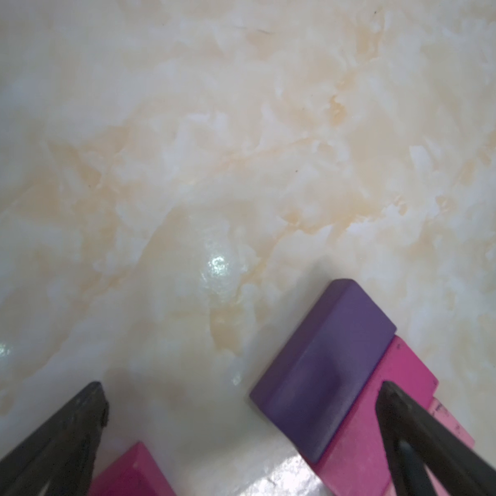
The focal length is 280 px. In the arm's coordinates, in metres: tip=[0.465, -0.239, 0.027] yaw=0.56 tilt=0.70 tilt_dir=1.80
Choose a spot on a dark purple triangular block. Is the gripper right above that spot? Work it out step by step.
Dark purple triangular block: pixel (306, 391)
Where the gripper would land: (233, 385)
Error right in the picture ≈ 0.024 m
Error up in the picture ≈ 0.000 m
Picture right, in the arm's axes = (cos(yaw), sin(yaw)) = (cos(0.56), sin(0.56)) = (0.847, 0.531)
Picture up, in the arm's axes = (-sin(yaw), cos(yaw)) = (-0.531, 0.847)
Move = error right * picture right + error up * picture up = 0.024 * (0.847, 0.531) + 0.000 * (-0.531, 0.847) = (0.020, 0.013) m
Target = tip + move = (0.465, -0.239) + (0.020, 0.013) = (0.485, -0.226) m
Distance to move = sqrt(0.020^2 + 0.013^2) = 0.024 m
Lined up (within 0.02 m)? 0.024 >= 0.02, so no
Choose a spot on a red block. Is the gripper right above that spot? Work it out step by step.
Red block: pixel (132, 476)
Where the gripper would land: (233, 385)
Error right in the picture ≈ -0.034 m
Error up in the picture ≈ -0.017 m
Picture right, in the arm's axes = (cos(yaw), sin(yaw)) = (cos(0.56), sin(0.56)) = (0.847, 0.531)
Picture up, in the arm's axes = (-sin(yaw), cos(yaw)) = (-0.531, 0.847)
Move = error right * picture right + error up * picture up = -0.034 * (0.847, 0.531) + (-0.017) * (-0.531, 0.847) = (-0.020, -0.032) m
Target = tip + move = (0.465, -0.239) + (-0.020, -0.032) = (0.445, -0.271) m
Distance to move = sqrt((-0.020)^2 + (-0.032)^2) = 0.038 m
Lined up (within 0.02 m)? 0.038 >= 0.02, so no
